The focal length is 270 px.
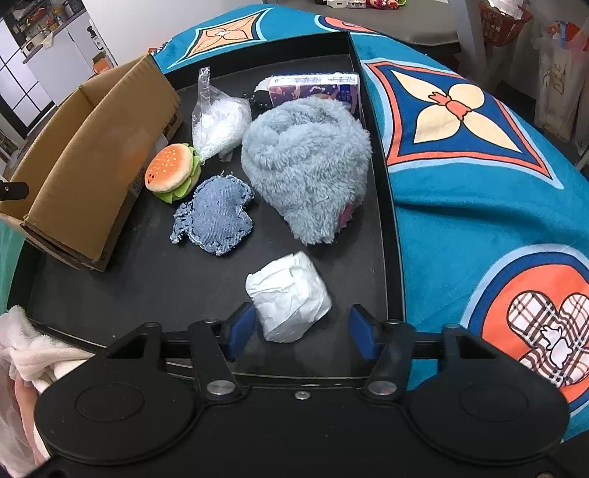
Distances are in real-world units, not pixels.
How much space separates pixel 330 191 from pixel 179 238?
0.391 ft

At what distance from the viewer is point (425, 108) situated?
21.5 centimetres

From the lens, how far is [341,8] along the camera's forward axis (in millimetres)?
454

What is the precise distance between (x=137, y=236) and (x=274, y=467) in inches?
8.86

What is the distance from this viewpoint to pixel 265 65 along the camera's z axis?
284 mm

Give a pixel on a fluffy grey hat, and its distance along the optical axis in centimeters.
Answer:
(305, 166), 13.5 centimeters

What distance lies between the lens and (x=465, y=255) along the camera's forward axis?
16.4 cm

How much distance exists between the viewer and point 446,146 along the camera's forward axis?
0.199 m

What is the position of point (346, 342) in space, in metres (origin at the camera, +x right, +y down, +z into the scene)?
(0.026, 0.058, 0.150)

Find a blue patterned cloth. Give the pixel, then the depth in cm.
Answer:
[478,177], 17.9 cm

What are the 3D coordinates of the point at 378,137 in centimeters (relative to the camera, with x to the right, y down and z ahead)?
(5.1, -7.0, 16.9)

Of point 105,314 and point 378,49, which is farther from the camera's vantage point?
point 378,49

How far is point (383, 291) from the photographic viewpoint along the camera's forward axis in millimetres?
160

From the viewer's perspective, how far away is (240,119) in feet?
0.678

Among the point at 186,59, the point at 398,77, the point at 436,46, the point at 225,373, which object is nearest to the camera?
the point at 225,373

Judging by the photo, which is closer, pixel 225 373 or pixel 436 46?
pixel 225 373

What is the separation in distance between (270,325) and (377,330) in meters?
0.053

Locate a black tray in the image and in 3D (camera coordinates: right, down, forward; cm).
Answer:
(147, 279), at (-12.0, 2.9, 18.7)

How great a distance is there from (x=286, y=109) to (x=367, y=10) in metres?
0.541

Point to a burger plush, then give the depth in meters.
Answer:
(171, 172), 0.190 meters

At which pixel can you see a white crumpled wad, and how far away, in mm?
(289, 294), 126 mm

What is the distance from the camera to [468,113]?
0.206 meters

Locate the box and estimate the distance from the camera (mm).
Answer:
[88,161], 157 mm
